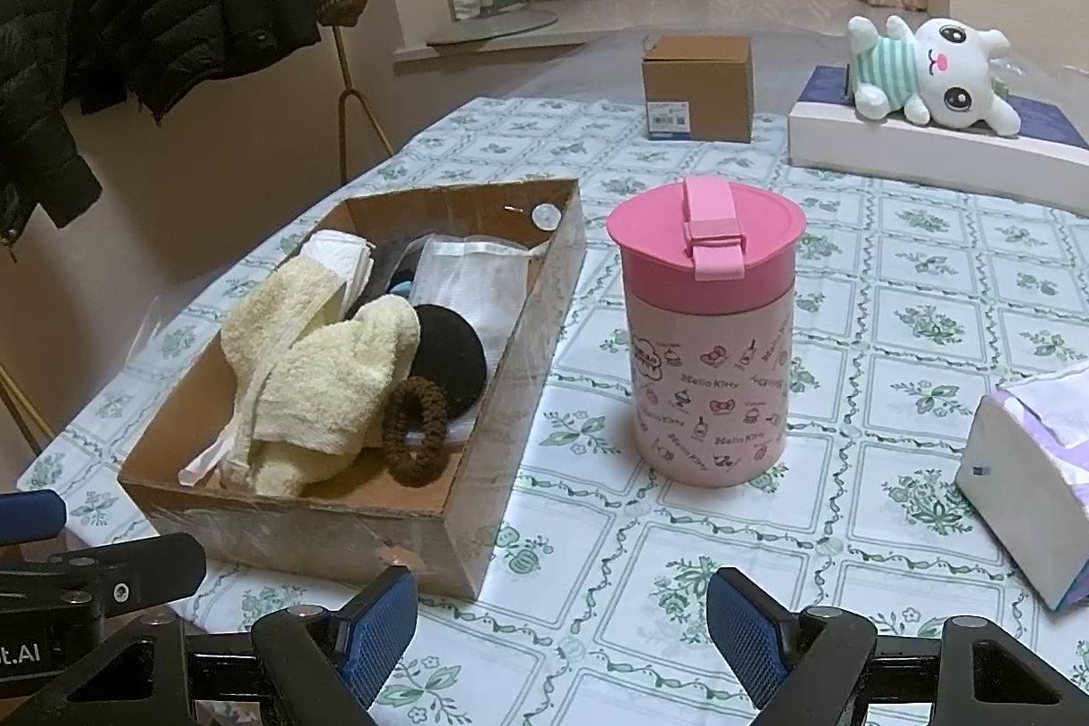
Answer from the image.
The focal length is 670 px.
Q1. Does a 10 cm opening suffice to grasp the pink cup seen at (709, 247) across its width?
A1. yes

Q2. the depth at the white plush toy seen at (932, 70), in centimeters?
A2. 52.7 cm

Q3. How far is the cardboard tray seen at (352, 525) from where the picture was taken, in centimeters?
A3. 28.6 cm

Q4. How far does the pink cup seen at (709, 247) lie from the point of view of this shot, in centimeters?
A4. 26.0 cm

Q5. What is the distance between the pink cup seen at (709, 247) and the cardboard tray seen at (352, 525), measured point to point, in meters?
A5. 0.194 m

